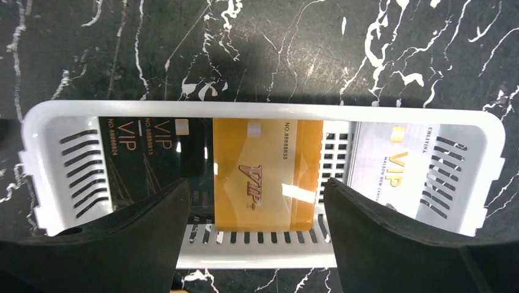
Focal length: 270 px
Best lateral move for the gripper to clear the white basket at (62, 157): right.
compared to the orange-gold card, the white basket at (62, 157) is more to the left in this shot.
